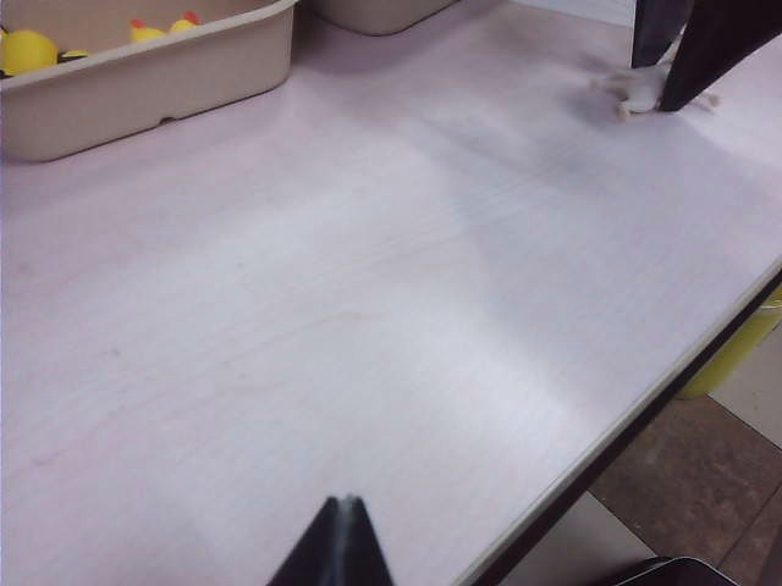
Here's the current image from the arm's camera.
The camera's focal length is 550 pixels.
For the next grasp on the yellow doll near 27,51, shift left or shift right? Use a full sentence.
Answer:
The side of the gripper that the yellow doll near 27,51 is on is the left.
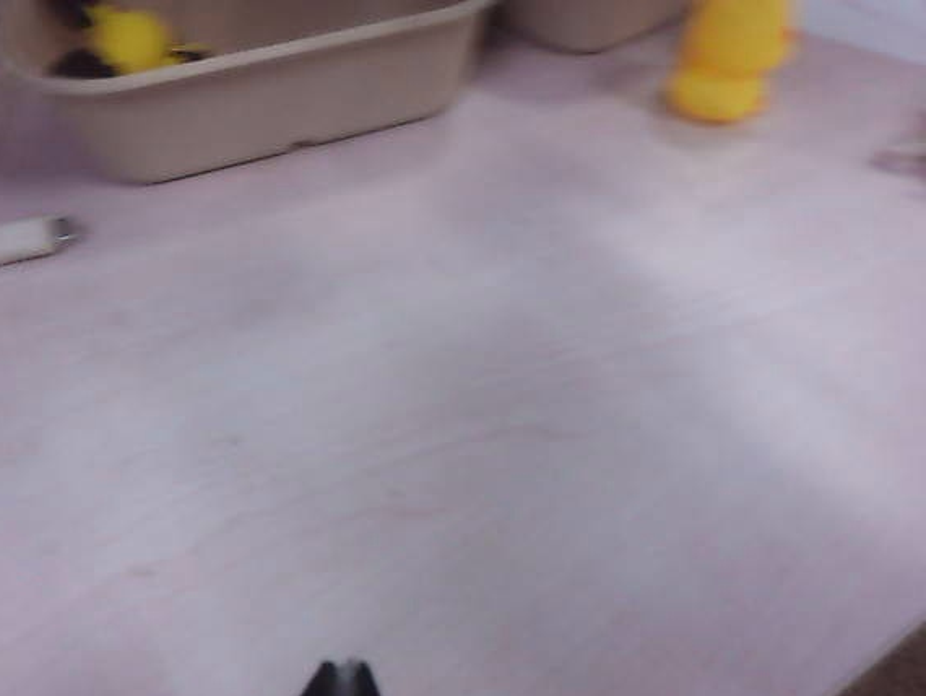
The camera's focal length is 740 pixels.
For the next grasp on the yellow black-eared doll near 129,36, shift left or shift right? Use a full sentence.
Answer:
The side of the gripper that the yellow black-eared doll near 129,36 is on is the left.
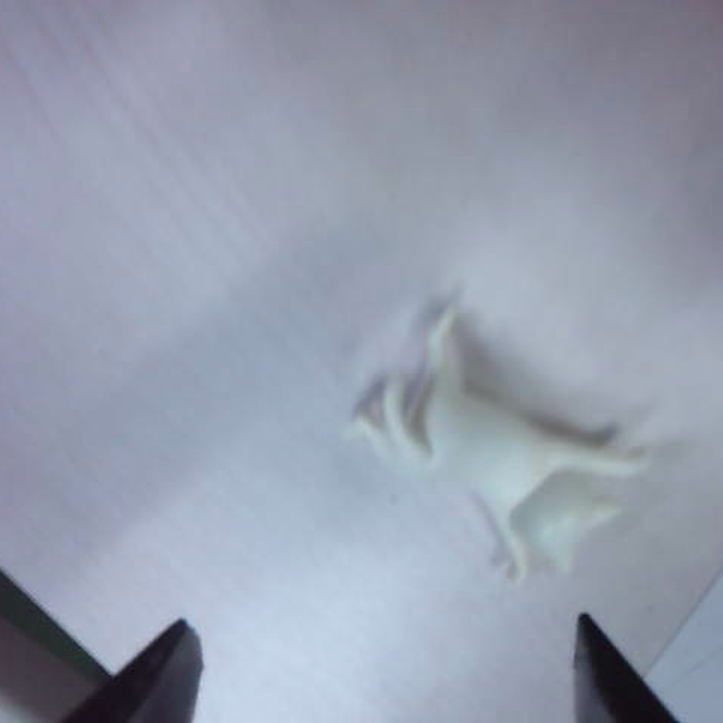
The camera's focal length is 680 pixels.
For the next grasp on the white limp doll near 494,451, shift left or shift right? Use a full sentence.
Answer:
The side of the gripper that the white limp doll near 494,451 is on is the right.
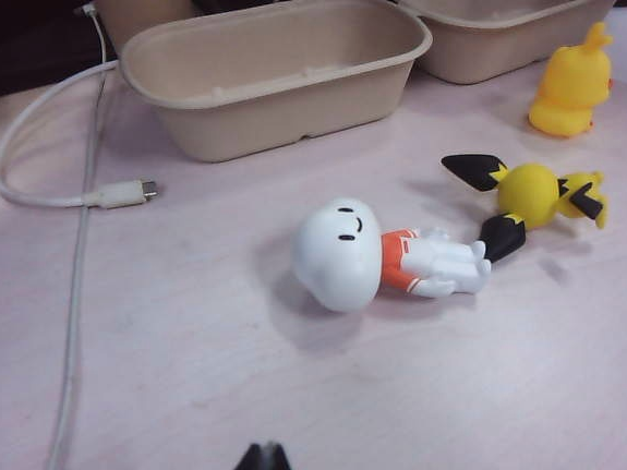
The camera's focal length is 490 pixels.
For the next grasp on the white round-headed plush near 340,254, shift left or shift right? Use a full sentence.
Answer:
The side of the gripper that the white round-headed plush near 340,254 is on is the right.
